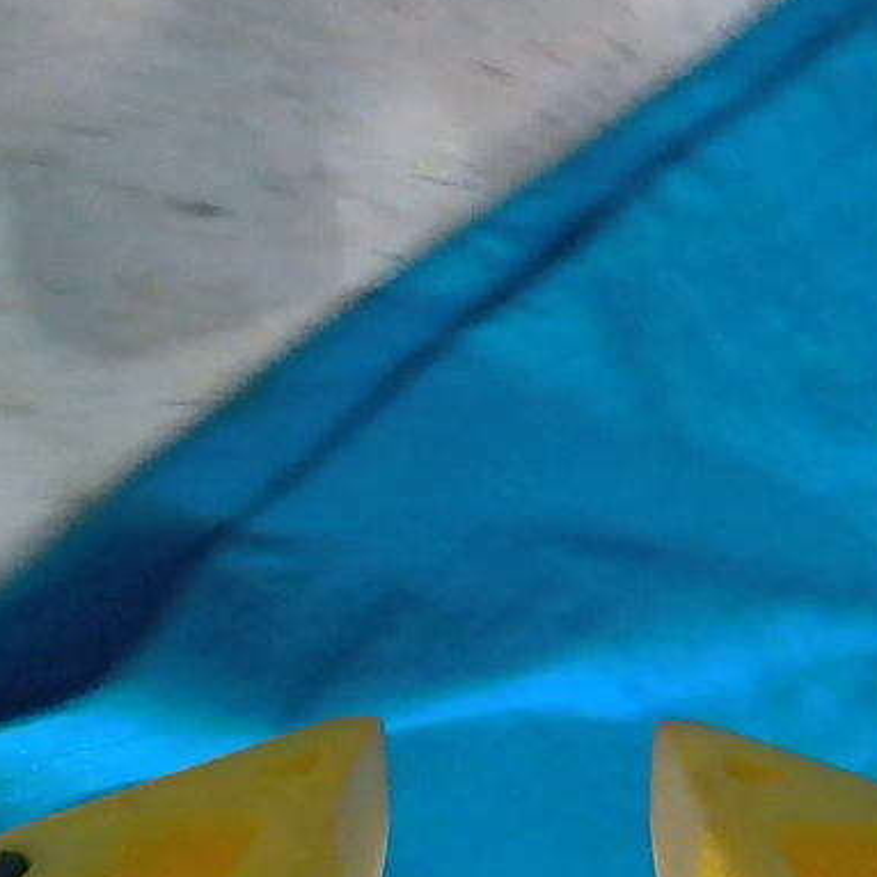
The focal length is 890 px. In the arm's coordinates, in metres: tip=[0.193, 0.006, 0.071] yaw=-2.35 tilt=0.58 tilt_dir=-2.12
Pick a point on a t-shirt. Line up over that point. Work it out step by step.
T-shirt: pixel (804, 399)
Spot straight below the gripper: (312, 546)
Offset right in the image ~ 0.108 m
Offset up in the image ~ 0.007 m
Image right, in the arm's axes = (cos(yaw), sin(yaw)) = (cos(-2.35), sin(-2.35)) = (-0.703, -0.711)
Image up, in the arm's axes = (-sin(yaw), cos(yaw)) = (0.711, -0.703)
Move = offset right * image right + offset up * image up = 0.108 * (-0.703, -0.711) + 0.007 * (0.711, -0.703) = (-0.071, -0.082) m
Goal = tip + move = (0.193, 0.006) + (-0.071, -0.082) = (0.122, -0.076) m
Distance to move = sqrt((-0.071)**2 + (-0.082)**2) = 0.108 m
Lined up already (within 0.02 m)? 0.108 >= 0.02, so no
